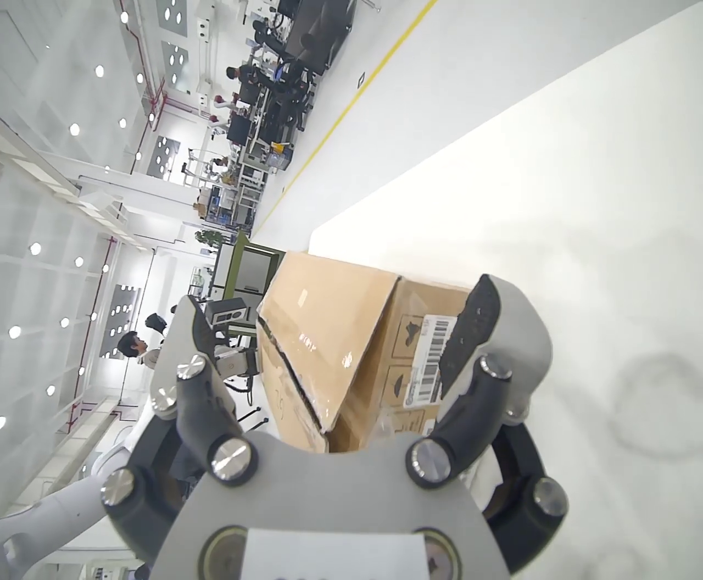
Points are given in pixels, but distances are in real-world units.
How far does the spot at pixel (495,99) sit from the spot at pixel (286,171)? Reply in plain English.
Straight-line distance, the spot at pixel (286,171) to the spot at pixel (495,99): 397 cm.

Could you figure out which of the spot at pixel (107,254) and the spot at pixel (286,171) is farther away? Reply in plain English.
Measured from the camera, the farther of the spot at pixel (107,254) and the spot at pixel (286,171) is the spot at pixel (107,254).

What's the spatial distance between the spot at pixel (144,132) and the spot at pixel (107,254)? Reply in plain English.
As the crow flies, the spot at pixel (144,132) to the spot at pixel (107,254) is 297 cm.

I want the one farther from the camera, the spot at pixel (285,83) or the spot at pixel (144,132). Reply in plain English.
Comparing the spot at pixel (285,83) with the spot at pixel (144,132), the object at greater depth is the spot at pixel (144,132).

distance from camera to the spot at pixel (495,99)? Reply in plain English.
The spot at pixel (495,99) lies at roughly 106 cm from the camera.

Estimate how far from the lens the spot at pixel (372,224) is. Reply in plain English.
In this image, the depth of the spot at pixel (372,224) is roughly 54 cm.

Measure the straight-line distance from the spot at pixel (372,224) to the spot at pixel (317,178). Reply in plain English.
The spot at pixel (317,178) lies at a distance from the spot at pixel (372,224) of about 279 cm.

